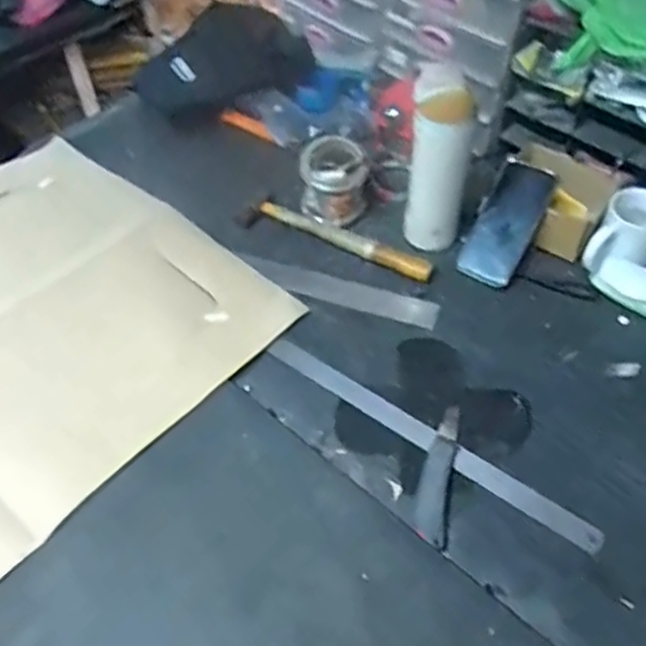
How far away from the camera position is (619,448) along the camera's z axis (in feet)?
2.572

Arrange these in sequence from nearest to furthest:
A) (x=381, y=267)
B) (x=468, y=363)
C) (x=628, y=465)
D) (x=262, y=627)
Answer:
(x=262, y=627) < (x=628, y=465) < (x=468, y=363) < (x=381, y=267)

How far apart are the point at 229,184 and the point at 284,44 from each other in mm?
249

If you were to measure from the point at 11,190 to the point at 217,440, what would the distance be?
561 mm

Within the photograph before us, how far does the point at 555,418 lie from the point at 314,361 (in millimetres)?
305

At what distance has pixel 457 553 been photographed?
2.293 ft

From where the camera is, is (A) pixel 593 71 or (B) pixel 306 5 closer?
(A) pixel 593 71

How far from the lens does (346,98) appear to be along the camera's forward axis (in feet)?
3.691

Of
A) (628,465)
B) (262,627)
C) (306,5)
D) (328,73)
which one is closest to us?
(262,627)

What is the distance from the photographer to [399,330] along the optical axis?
88.0cm

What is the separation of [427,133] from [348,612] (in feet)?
1.869

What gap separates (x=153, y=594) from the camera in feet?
2.141

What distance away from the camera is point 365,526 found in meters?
0.709

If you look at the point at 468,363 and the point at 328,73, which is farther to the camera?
the point at 328,73

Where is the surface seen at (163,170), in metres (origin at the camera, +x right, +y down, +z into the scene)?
(-0.268, -0.256, 1.117)

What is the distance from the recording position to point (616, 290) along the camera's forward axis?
898 mm

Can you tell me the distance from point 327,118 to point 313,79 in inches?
2.67

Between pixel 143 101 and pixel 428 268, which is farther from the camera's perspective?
pixel 143 101

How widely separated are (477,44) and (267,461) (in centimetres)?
69.2

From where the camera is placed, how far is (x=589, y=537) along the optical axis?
708 millimetres

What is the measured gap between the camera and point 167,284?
2.944 ft

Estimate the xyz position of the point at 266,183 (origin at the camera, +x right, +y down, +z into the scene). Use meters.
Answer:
(-0.090, -0.222, 1.055)

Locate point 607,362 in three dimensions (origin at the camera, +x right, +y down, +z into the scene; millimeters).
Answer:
(364, 51, 852)
